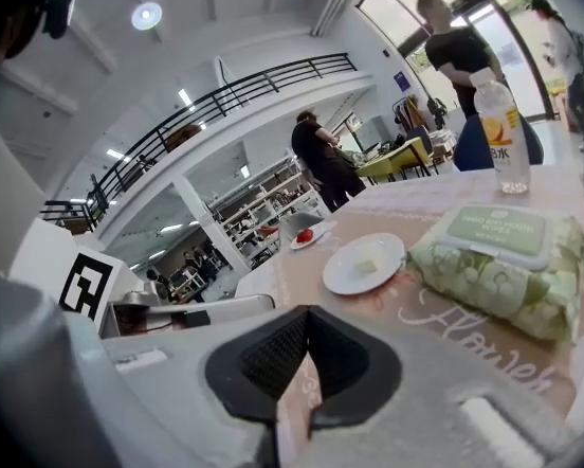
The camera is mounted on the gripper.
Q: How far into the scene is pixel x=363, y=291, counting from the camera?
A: 20 centimeters.
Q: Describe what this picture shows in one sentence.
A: A black-tipped gripper points at a table holding plates, a pack of wipes and a plastic bottle, with people standing around a large room with a railed balcony behind.
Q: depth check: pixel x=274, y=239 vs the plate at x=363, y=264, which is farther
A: That's pixel x=274, y=239.
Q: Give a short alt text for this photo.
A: Gripper facing a table with plates and wipes
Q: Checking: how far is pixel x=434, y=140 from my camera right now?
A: It's about 194 centimeters away.
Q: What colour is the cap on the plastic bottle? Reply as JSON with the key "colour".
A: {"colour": "white"}
